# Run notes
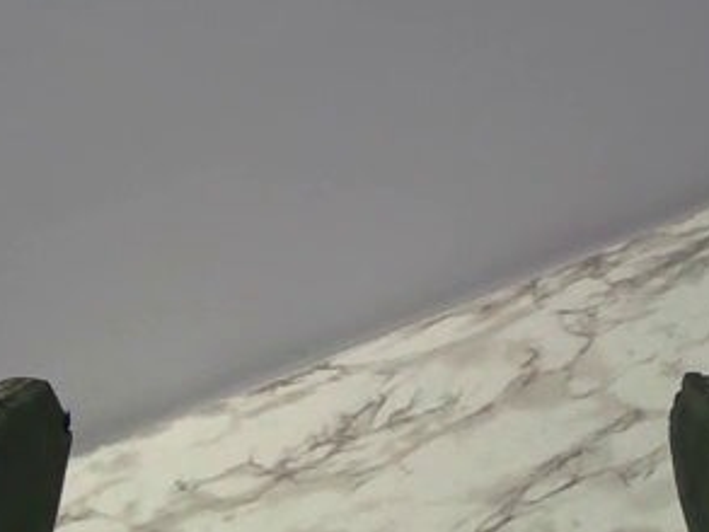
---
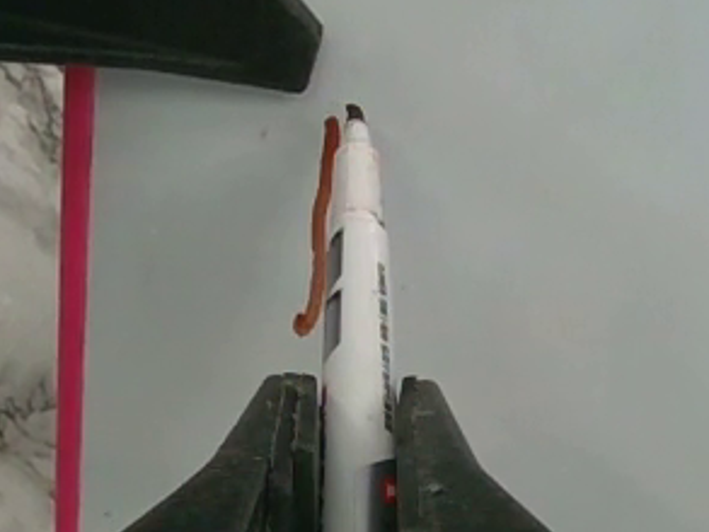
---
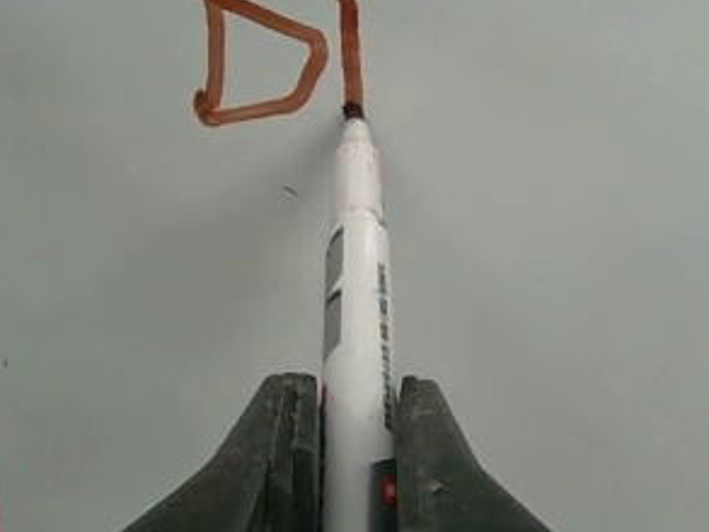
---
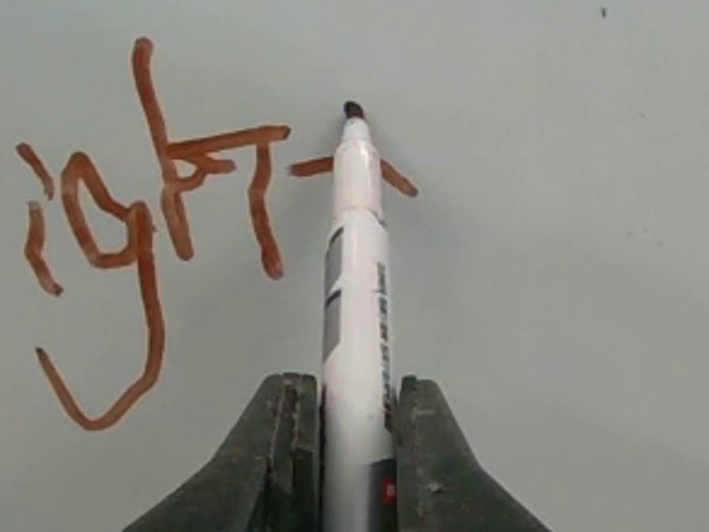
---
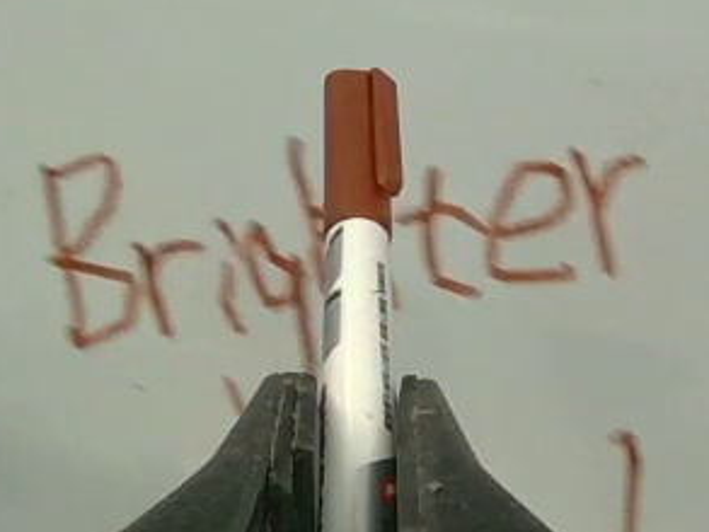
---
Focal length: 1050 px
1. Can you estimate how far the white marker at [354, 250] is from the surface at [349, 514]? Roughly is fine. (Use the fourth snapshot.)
2 inches
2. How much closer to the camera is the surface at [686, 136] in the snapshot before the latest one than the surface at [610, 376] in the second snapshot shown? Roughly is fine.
2 inches
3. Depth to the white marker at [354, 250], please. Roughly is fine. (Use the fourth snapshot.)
6 inches
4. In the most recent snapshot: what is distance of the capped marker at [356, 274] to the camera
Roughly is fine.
6 inches
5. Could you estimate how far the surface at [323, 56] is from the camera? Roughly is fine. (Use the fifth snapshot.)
11 inches
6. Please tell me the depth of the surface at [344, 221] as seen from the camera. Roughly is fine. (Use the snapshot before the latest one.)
6 inches
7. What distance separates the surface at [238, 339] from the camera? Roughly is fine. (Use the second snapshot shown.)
9 inches
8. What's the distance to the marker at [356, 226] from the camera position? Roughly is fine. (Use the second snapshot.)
7 inches
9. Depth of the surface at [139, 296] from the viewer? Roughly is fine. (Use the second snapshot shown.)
9 inches
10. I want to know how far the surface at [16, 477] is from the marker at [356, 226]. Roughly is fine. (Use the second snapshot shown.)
10 inches
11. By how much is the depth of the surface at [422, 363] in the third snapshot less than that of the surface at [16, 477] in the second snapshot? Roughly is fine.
6 inches
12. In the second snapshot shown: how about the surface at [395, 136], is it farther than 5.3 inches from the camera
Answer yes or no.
yes
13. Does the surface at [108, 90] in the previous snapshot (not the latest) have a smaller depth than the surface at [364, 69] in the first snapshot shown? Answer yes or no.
yes
